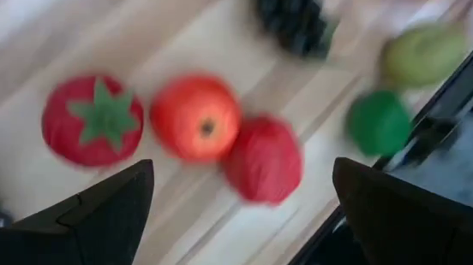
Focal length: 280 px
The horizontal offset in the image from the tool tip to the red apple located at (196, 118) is 3cm to the left.
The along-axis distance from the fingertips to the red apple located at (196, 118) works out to 10cm.
